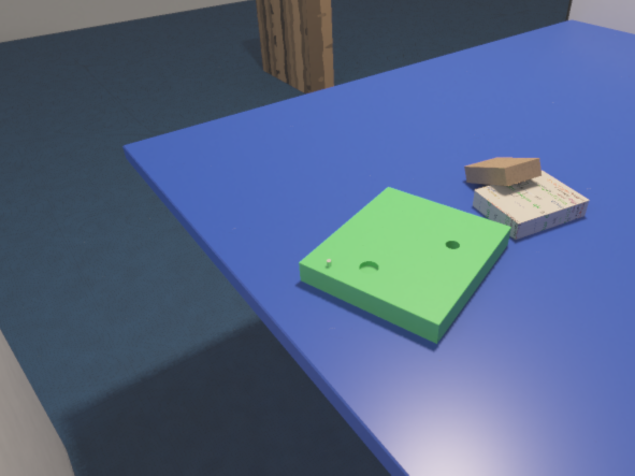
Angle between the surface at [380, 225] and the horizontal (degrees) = 0°
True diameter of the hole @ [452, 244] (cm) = 1.9 cm
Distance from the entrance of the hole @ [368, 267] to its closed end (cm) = 0.7 cm
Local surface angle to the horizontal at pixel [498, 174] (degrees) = 90°
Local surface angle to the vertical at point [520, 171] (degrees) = 25°
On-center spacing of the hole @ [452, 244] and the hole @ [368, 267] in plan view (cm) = 11.8 cm
